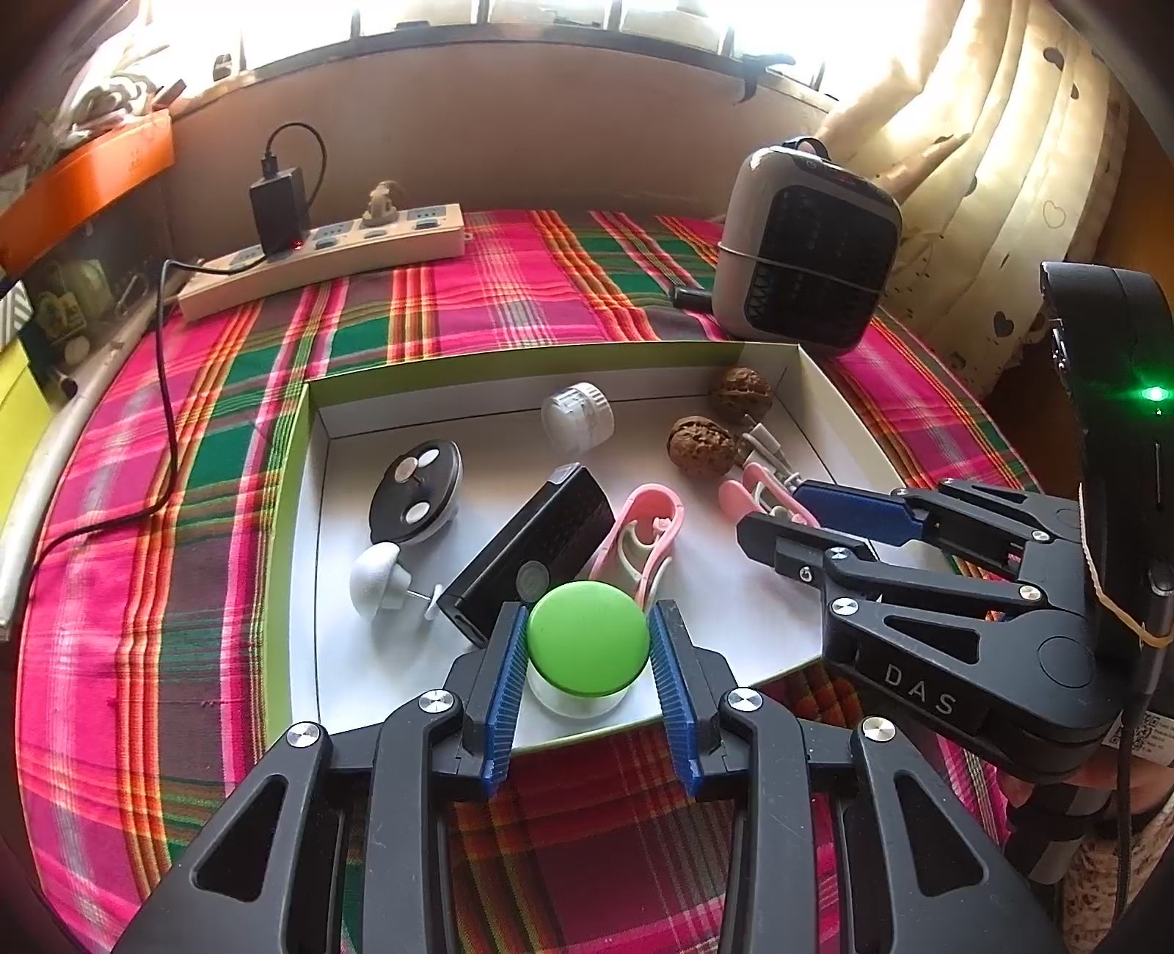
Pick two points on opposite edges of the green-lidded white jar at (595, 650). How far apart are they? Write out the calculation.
Real size ≈ 2.9 cm
Opposite edges: (527, 650), (648, 650)
Size in pixels = 648 - 527 = 121 px
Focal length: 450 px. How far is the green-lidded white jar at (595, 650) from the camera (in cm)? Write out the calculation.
Depth = focal length * real size / size in pixels = 450 * 2.9 / 121 = 10.8 cm
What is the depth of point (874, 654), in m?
0.083
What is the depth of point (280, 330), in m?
0.235
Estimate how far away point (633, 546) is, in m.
0.151
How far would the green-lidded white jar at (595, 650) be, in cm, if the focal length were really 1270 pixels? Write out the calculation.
Depth = focal length * real size / size in pixels = 1270 * 2.9 / 121 = 30.4 cm
